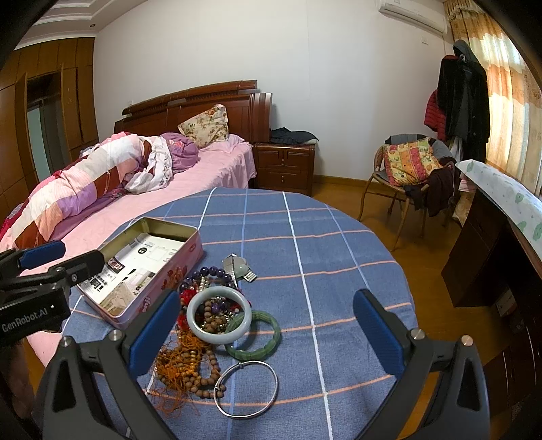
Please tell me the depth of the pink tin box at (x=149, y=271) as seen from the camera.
11.8 in

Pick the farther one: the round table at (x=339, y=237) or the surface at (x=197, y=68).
The surface at (x=197, y=68)

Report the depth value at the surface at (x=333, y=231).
14.6 in

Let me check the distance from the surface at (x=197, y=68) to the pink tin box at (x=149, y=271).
88.2 in

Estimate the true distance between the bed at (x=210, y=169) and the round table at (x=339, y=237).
40.0 in

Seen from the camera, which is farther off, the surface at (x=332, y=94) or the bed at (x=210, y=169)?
The surface at (x=332, y=94)

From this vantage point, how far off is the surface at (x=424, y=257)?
44.5 in

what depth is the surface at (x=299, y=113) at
68.8 in

